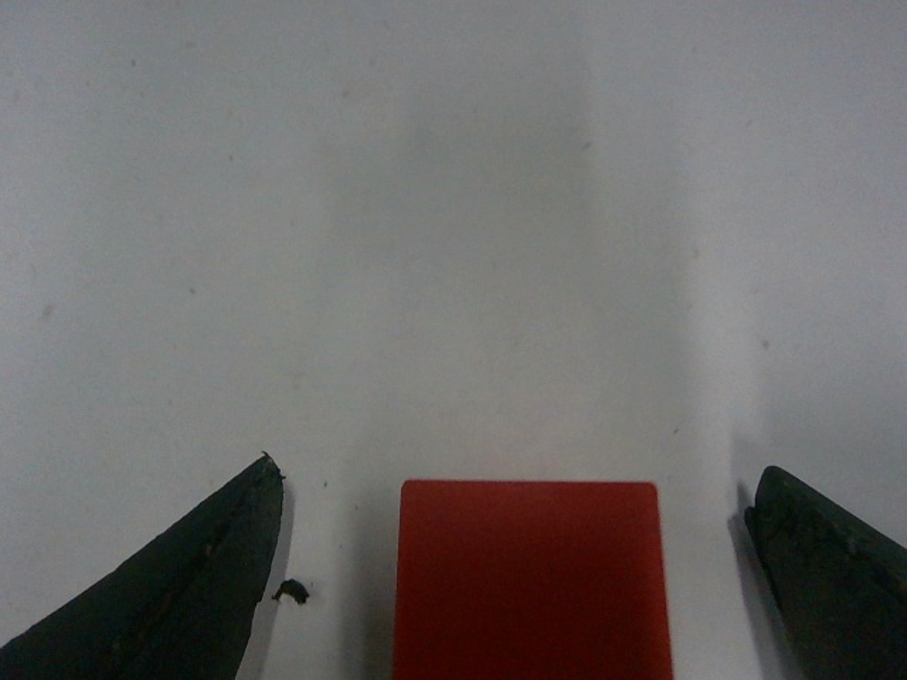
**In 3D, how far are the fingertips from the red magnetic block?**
Roughly 2.8 centimeters.

